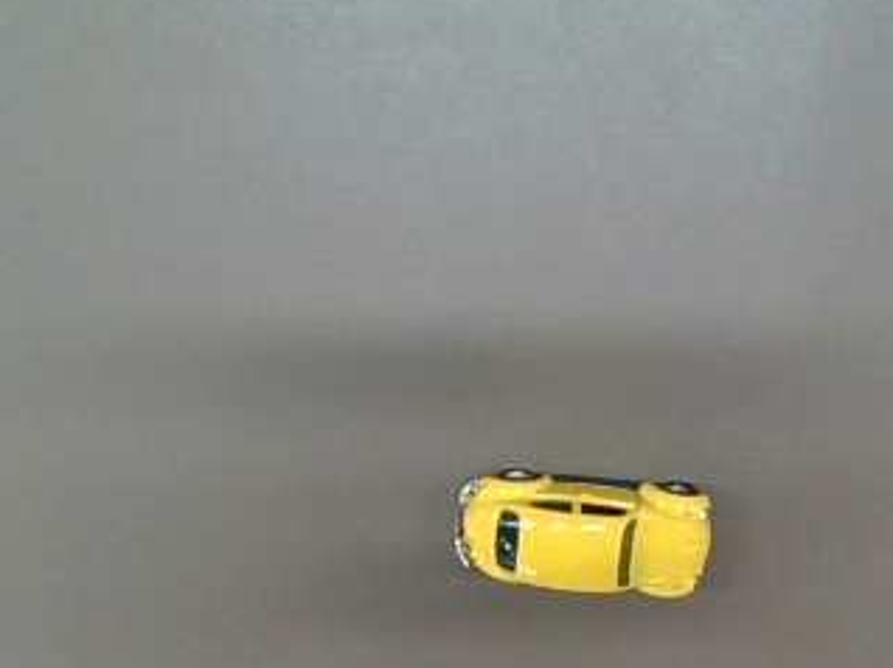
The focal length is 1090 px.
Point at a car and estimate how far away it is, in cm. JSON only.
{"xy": [582, 534], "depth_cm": 44.5}
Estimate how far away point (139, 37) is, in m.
0.43
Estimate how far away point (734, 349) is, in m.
0.46
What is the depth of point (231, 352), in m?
0.46
